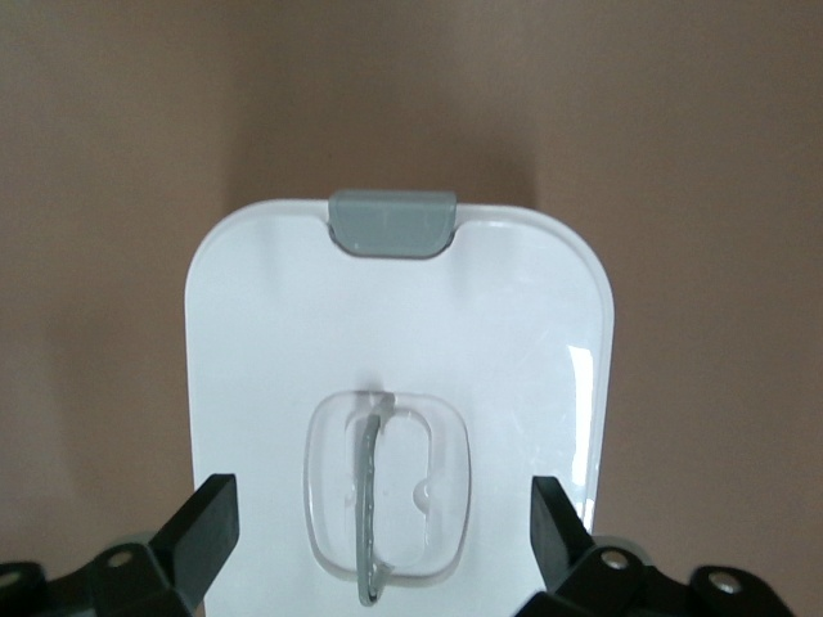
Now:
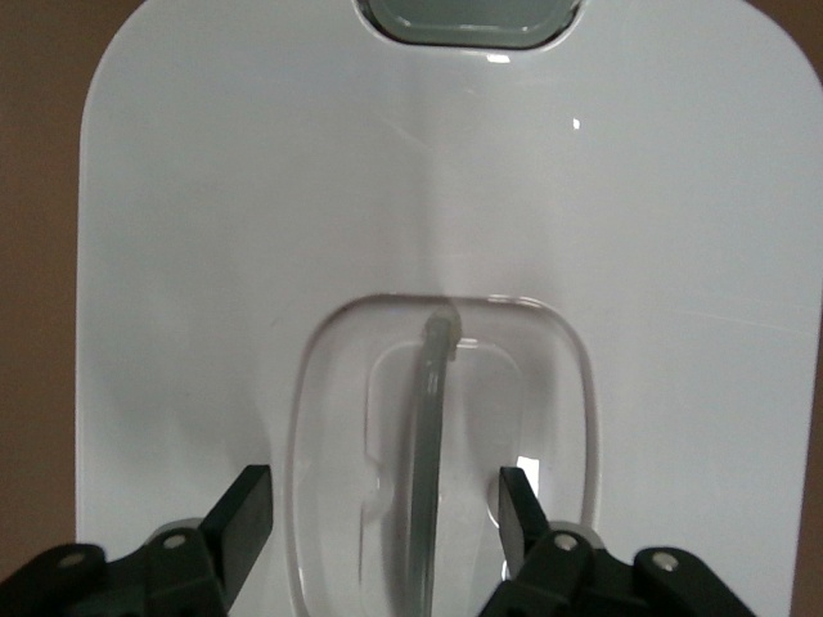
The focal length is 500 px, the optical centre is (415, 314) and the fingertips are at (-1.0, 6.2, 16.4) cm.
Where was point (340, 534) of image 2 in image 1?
[334, 511]
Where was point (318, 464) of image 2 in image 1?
[321, 476]
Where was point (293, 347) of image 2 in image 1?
[305, 416]
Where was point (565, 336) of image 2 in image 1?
[453, 413]
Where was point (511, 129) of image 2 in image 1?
[418, 302]
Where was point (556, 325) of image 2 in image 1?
[448, 407]
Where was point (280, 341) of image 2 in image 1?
[298, 413]
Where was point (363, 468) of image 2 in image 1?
[345, 478]
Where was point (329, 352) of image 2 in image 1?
[325, 417]
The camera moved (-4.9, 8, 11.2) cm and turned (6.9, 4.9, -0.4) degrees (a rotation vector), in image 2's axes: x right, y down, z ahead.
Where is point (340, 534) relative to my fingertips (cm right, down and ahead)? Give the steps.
Match in image 1: (334, 511)
Lens distortion: small
Corrected for the turn = (334, 511) rotated by (-6.9, -4.9, 0.4) degrees = (282, 588)
Parallax in x = 282 − 340 = -58 px
Pixels from centre = 282 − 415 = -133 px
Depth = (focal length × move right − pixels from centre × move ahead) / parallax = (500 × (-4.9) − (-133) × 11.2) / (-58) = (-2450 − (-1489.6)) / (-58) = -960.4 / (-58) = 16.6 cm
Right of the camera = (x − centre x) × depth / focal length = (340 − 415) × 16.6 / 500 = -2.5 cm
Down from the camera = (y − centre y) × depth / focal length = (534 − 314) × 16.6 / 500 = 7.3 cm
Offset = (right, down, depth) − fingertips = (-2.5, 7.3, 16.6) − (-1.0, 6.2, 16.4) = (-1.5, 1.1, 0.2) cm
Between the fingers? maybe
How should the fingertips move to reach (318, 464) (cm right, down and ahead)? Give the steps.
Match in image 1: (321, 476)
Lens distortion: small
Corrected for the turn = (321, 476) rotated by (-6.9, -4.9, 0.4) degrees = (269, 549)
Parallax in y = 549 − 464 = 85 px
Pixels from centre = 549 − 314 = 235 px
Depth = (focal length × move down − pixels from centre × move ahead) / parallax = (500 × 8 − 235 × 11.2) / 85 = (4000 − 2632) / 85 = 1368 / 85 = 16.1 cm
Right of the camera = (x − centre x) × depth / focal length = (318 − 415) × 16.1 / 500 = -3.1 cm
Down from the camera = (y − centre y) × depth / focal length = (464 − 314) × 16.1 / 500 = 4.8 cm
Offset = (right, down, depth) − fingertips = (-3.1, 4.8, 16.1) − (-1.0, 6.2, 16.4) = (-2.1, -1.4, -0.3) cm
Between the fingers? maybe
